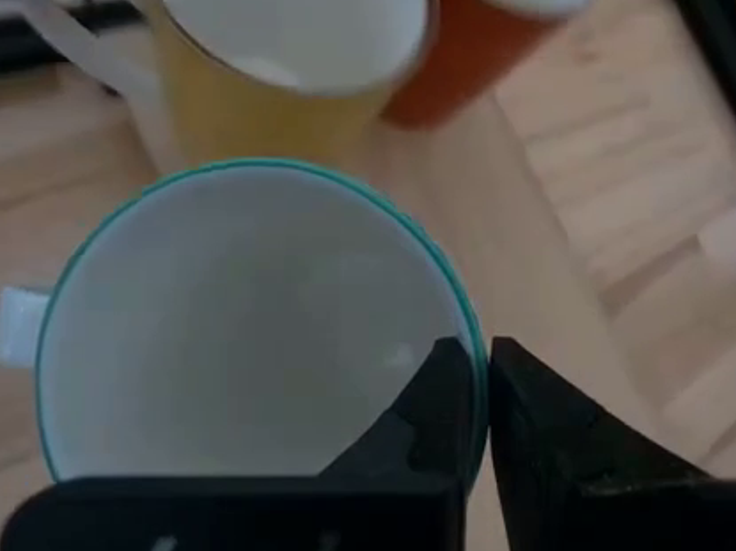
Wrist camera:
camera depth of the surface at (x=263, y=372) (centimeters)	12.3
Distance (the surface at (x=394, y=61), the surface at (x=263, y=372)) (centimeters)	11.5
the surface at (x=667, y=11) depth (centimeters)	49.0
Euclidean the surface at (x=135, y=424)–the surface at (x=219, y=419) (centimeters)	1.6
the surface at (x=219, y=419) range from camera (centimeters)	12.3
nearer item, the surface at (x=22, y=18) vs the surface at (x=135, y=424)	surface at (x=135, y=424)
